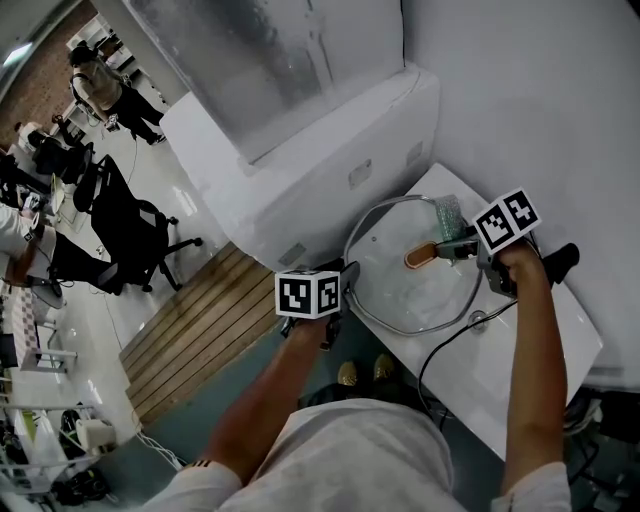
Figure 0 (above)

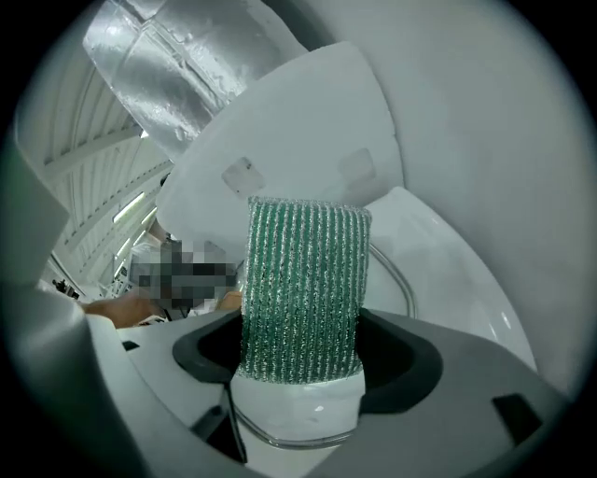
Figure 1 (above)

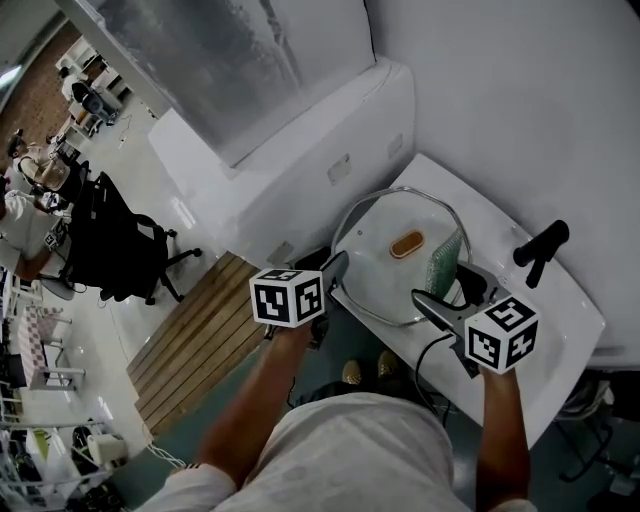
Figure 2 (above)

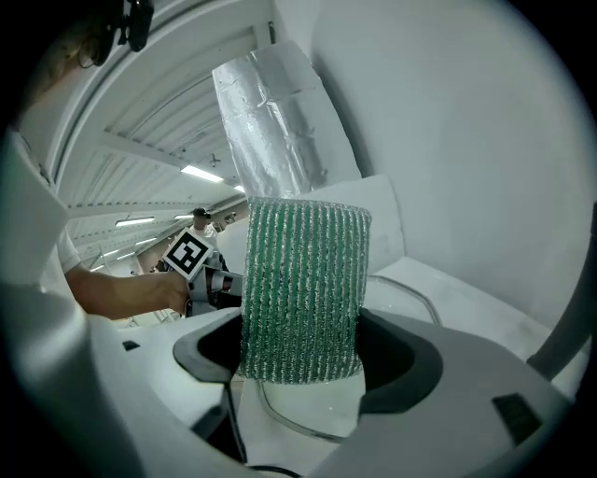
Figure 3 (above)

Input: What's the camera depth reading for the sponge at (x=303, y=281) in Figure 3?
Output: 9.1 cm
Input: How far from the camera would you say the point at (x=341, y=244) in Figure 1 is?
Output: 8.1 cm
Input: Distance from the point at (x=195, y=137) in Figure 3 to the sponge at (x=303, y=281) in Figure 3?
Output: 260.0 cm
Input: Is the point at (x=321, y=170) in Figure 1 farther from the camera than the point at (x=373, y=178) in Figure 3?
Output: no
